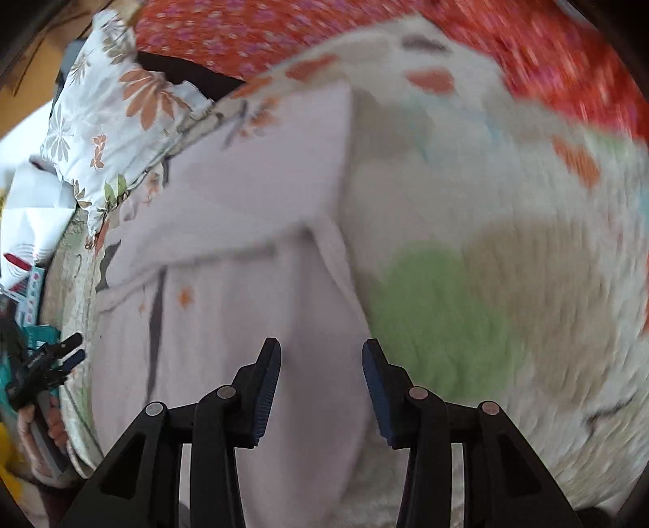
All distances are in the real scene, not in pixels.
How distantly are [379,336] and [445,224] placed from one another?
0.278ft

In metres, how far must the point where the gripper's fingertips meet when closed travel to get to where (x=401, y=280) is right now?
0.062

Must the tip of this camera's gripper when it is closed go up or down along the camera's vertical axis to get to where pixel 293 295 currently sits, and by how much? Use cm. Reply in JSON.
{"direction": "up", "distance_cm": 2.5}

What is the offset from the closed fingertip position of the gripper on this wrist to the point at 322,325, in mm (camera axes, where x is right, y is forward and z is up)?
(0, 23, 7)

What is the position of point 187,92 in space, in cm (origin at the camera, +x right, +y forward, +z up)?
(-25.1, 32.0, 35.1)

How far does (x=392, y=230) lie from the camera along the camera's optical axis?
0.159 m

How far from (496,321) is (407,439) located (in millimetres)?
95

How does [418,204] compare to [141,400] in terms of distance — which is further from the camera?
[141,400]

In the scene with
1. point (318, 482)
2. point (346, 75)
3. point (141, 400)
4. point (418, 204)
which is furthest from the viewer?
point (346, 75)

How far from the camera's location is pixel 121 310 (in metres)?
0.253

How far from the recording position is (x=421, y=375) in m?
0.123

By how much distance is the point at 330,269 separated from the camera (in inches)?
6.36

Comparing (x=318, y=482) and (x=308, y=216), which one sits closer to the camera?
(x=318, y=482)

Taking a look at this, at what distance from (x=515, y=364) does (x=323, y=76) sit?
35.3 centimetres

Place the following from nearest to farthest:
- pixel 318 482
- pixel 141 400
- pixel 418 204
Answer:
1. pixel 318 482
2. pixel 418 204
3. pixel 141 400

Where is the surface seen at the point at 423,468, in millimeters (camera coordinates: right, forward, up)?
(26, 45, -48)

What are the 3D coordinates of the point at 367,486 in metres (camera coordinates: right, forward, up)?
(0.028, 0.106, -0.122)

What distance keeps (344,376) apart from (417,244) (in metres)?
0.093

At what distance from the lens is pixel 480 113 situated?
0.517 feet

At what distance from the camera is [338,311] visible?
152mm

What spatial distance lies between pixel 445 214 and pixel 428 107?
0.124m

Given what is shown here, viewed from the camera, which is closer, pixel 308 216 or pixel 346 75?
pixel 308 216

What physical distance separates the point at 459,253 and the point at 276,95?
0.299 meters

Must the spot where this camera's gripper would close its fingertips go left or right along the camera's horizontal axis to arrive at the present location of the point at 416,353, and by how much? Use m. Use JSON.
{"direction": "right", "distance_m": 0.053}

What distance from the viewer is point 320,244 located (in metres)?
0.168

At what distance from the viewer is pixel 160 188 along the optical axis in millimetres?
299

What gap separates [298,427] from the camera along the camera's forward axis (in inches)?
5.29
